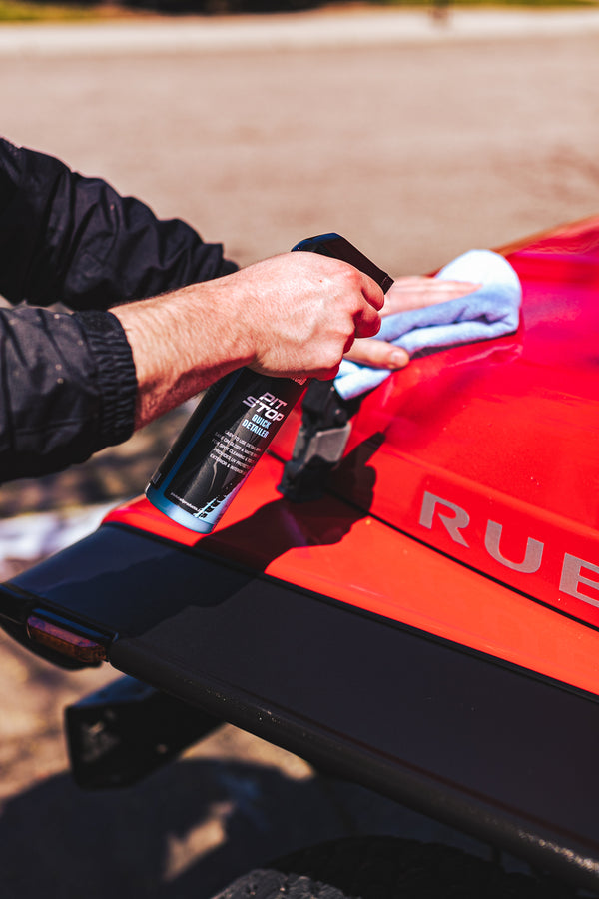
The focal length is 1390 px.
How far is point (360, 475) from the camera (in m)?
1.195
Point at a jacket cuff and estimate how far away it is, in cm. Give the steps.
Pixel: (111, 375)
Edges: (101, 311), (122, 442)
Apparent span = sqrt((122 - 101)^2 + (442 - 311)^2) = 133 px
Actual span: about 8.9 cm
Distance = focal length * actual span / apparent span = 1390 * 8.9 / 133 = 93.0 cm
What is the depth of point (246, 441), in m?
1.042
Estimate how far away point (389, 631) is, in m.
1.055
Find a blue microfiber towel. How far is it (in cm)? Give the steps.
Pixel: (446, 318)
Edges: (336, 388), (514, 274)
Apparent span = sqrt((514 - 336)^2 + (388 - 274)^2) = 211 px
Actual span: about 18.3 cm
Distance = focal length * actual span / apparent span = 1390 * 18.3 / 211 = 120.6 cm
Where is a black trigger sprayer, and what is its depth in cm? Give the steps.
Pixel: (233, 425)
Edges: (170, 517), (355, 248)
Apparent span = sqrt((355 - 170)^2 + (517 - 248)^2) = 326 px
Actual span: about 24.6 cm
Distance = focal length * actual span / apparent span = 1390 * 24.6 / 326 = 104.9 cm
